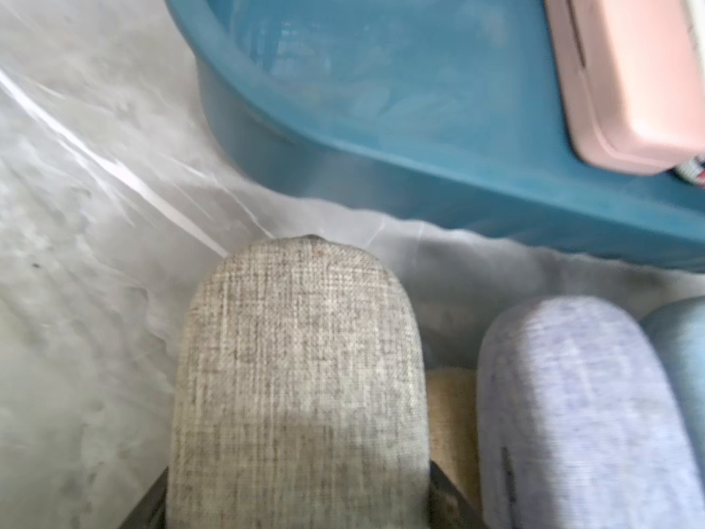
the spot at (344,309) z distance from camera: 3.2 inches.
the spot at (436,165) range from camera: 3.7 inches.
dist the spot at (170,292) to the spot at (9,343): 2.1 inches.
